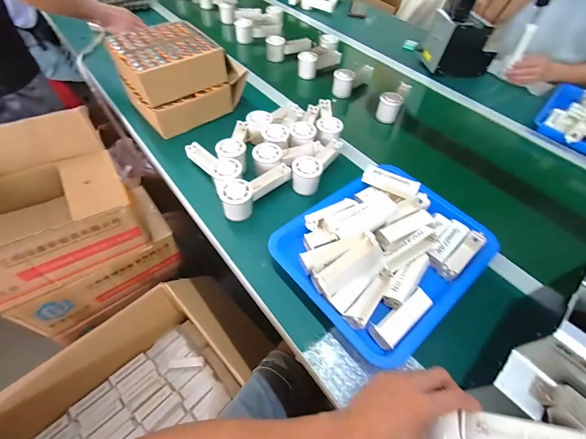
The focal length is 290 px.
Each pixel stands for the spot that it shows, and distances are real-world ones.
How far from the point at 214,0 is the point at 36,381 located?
1428mm

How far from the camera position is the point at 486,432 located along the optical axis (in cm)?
29.3

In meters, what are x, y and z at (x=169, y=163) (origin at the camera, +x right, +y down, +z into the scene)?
(-0.264, -0.120, 0.615)

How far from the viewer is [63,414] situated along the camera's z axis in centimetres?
79.0

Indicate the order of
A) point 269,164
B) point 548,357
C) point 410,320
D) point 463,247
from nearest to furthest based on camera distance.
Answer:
point 548,357, point 410,320, point 463,247, point 269,164

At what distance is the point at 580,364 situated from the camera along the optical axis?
0.289m

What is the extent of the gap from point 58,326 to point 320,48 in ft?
3.678

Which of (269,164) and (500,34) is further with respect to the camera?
(500,34)

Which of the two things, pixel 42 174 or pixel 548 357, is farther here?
pixel 42 174

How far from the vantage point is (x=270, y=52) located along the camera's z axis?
3.107ft

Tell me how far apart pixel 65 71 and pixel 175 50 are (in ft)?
3.850

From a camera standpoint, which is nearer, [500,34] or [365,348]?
[365,348]

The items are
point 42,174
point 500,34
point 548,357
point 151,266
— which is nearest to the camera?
point 548,357

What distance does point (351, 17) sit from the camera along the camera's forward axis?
126.6cm

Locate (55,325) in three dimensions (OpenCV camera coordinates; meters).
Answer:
(-0.597, 0.267, 0.722)

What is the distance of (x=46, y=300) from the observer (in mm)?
658

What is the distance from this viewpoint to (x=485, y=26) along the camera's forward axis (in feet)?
2.872

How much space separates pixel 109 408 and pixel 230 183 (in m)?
0.774

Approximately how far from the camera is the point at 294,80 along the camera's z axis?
0.952 meters

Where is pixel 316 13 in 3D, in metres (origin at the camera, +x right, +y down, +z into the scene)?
(0.107, -0.940, 1.309)

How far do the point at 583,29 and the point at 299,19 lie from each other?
3.480 feet

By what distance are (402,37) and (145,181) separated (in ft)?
3.742

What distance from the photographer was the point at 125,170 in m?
1.045
